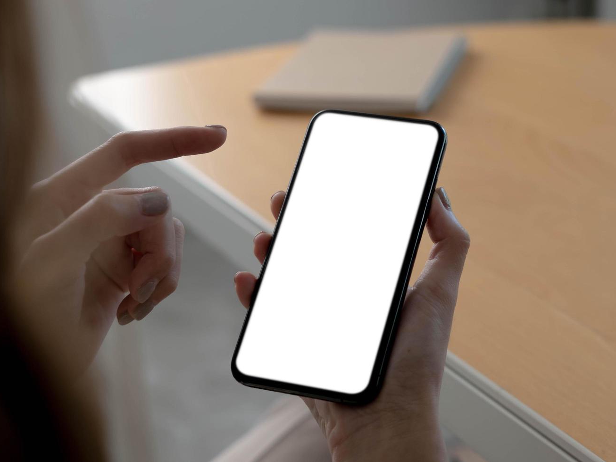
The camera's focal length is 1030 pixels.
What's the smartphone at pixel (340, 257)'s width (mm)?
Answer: It's about 69 mm across.
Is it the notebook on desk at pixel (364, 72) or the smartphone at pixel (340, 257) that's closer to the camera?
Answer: The smartphone is closer to the camera.
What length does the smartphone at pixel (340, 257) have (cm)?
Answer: I'd say 14.5 cm.
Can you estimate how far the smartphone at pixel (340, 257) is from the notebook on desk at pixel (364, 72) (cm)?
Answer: Around 35.1 cm.
